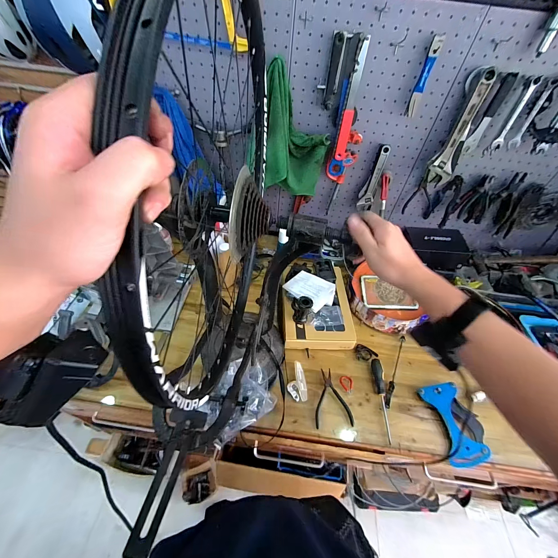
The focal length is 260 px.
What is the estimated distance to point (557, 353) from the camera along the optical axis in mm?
870

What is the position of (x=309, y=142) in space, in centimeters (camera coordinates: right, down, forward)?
(9.7, -43.3, 82.4)

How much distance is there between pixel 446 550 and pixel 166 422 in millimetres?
1613

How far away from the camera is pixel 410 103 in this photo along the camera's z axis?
74.4cm

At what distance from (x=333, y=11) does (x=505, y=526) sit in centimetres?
210.2

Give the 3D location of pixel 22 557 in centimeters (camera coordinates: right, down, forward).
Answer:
(-100.9, 109.6, 102.2)

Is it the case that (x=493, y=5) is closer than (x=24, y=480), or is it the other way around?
(x=493, y=5)

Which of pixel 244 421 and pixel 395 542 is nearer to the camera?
pixel 244 421

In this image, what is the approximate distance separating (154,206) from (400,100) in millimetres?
881

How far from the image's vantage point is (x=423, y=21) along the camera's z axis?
63.6 cm

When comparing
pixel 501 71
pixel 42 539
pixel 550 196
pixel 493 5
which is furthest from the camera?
pixel 42 539

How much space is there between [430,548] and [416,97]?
5.967 feet

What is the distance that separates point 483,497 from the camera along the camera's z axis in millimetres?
1289

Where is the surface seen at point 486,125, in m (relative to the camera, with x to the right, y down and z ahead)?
(0.593, -0.440, 0.744)

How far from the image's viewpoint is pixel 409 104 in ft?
2.450

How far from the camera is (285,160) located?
2.778 ft

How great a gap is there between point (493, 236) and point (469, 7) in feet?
2.489

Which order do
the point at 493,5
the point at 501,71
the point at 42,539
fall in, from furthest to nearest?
the point at 42,539, the point at 501,71, the point at 493,5

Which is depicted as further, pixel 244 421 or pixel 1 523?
pixel 1 523

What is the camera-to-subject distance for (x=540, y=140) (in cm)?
75.4

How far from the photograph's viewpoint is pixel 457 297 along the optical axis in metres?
0.316

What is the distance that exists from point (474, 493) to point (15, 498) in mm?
2142

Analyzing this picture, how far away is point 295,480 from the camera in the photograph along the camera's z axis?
817 mm
